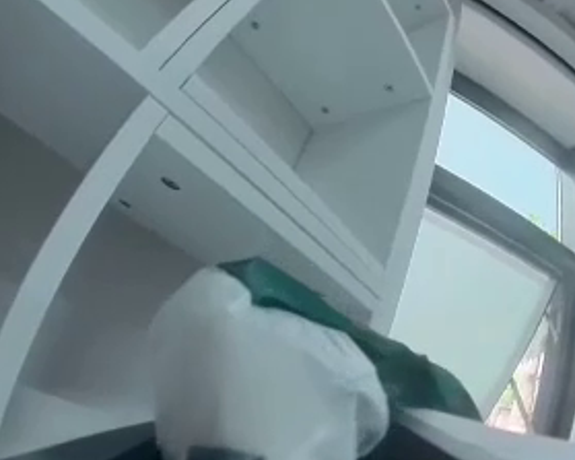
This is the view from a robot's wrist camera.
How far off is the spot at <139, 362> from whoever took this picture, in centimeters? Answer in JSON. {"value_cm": 35.5}
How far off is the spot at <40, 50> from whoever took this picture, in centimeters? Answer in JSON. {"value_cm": 14.6}
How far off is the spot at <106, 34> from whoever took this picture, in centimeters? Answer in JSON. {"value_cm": 13.7}
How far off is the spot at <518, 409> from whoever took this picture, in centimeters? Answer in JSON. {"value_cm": 96.8}
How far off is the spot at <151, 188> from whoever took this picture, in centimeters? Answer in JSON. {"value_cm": 23.3}
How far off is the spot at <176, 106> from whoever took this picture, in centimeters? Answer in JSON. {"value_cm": 16.5}
